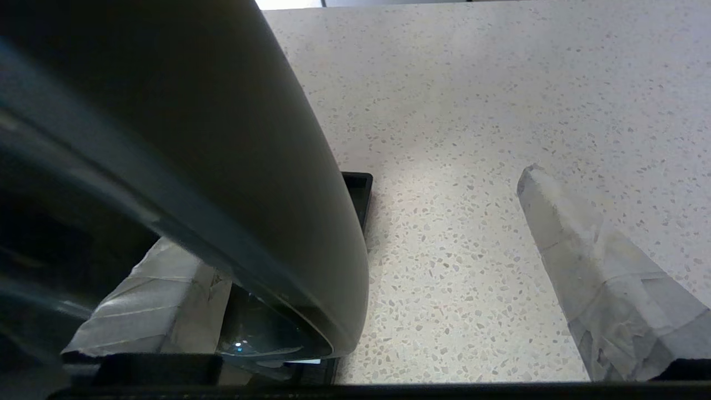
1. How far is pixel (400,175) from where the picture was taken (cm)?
About 27.3 cm
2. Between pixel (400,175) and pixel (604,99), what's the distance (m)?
About 0.191 m
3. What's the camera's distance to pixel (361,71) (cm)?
About 33.0 cm
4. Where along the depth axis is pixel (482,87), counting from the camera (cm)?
About 31.2 cm
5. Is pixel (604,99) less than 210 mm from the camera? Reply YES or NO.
NO
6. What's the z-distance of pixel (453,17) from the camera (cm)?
About 35.6 cm
